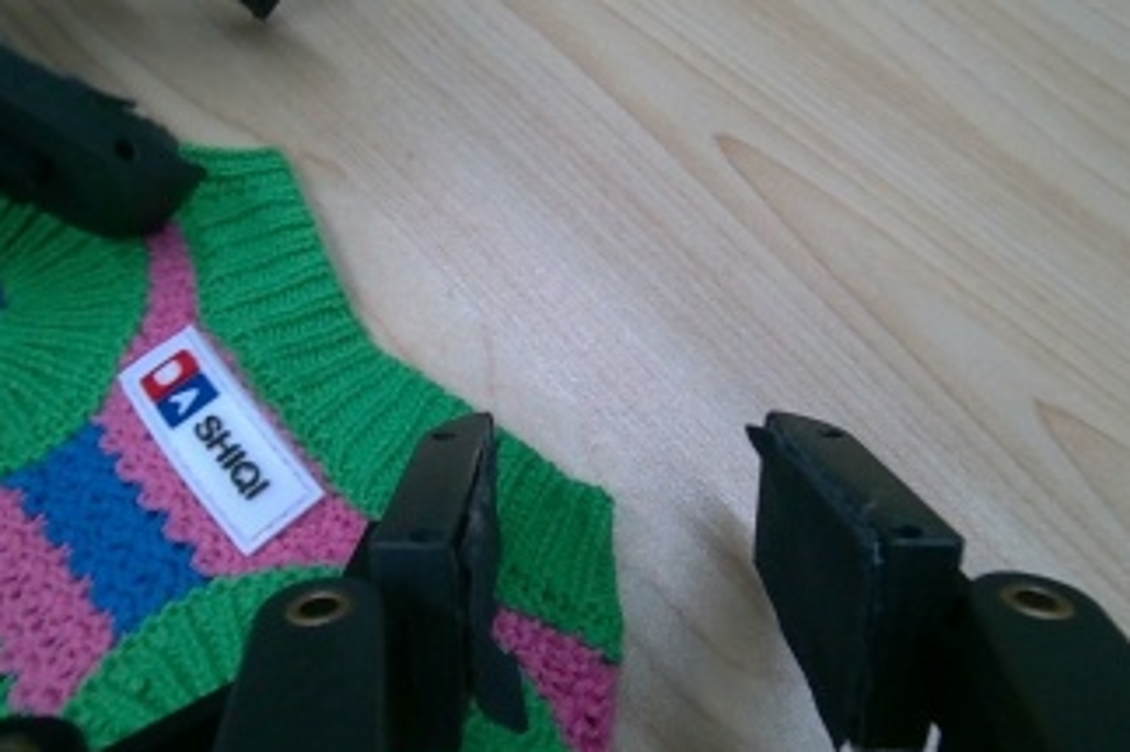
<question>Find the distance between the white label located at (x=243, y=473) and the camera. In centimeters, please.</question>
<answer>11.4 cm</answer>
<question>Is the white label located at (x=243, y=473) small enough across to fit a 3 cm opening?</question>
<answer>yes</answer>
